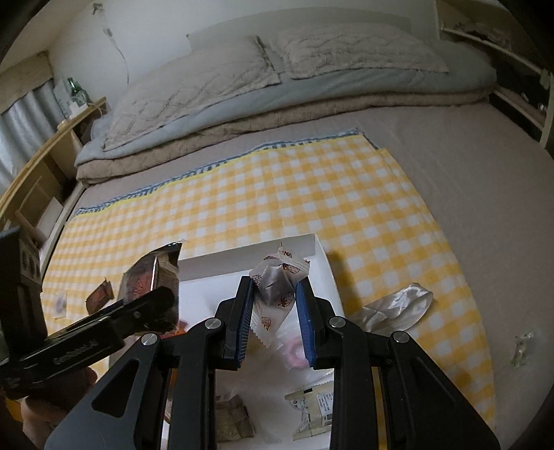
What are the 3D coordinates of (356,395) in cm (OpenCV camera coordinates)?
(2.2, 4.4, 4.0)

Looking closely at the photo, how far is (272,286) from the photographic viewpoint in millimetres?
119

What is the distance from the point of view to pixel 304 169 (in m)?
0.379

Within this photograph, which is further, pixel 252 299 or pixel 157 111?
pixel 157 111

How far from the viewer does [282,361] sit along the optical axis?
20.1 cm

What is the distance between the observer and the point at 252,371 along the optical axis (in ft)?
0.651

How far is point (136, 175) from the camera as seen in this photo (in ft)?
1.919

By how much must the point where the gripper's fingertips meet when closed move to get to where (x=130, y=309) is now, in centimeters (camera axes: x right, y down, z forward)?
(-11.7, 3.1, 0.8)

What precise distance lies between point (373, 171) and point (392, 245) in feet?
0.504

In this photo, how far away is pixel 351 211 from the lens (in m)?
0.304

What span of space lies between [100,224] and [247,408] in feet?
1.809

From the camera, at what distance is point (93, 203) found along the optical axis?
543mm

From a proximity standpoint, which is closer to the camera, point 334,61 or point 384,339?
point 384,339

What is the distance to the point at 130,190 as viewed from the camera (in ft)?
1.744

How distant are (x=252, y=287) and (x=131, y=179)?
26.46 inches

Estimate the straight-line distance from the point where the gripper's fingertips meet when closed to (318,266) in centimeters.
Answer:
15.0

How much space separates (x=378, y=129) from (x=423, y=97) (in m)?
0.317

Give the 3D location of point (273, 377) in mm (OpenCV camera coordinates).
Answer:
(1, 163, 191)

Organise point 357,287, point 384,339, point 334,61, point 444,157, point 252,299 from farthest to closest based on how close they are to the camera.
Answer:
point 334,61 > point 444,157 > point 357,287 > point 252,299 > point 384,339

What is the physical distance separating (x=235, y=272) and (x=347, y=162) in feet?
0.912

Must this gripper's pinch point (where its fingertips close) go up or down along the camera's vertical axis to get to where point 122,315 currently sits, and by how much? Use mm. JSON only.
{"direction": "down", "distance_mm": 33}

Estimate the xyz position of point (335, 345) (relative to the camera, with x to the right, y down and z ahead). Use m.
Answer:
(0.022, 0.042, 0.066)

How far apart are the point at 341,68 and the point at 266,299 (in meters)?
0.674

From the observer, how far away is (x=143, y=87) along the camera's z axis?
0.578m

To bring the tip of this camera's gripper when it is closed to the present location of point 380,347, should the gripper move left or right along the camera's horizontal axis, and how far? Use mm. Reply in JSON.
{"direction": "right", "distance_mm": 37}

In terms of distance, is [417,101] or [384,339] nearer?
[384,339]

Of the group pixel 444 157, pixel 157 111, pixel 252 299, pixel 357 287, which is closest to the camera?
pixel 252 299
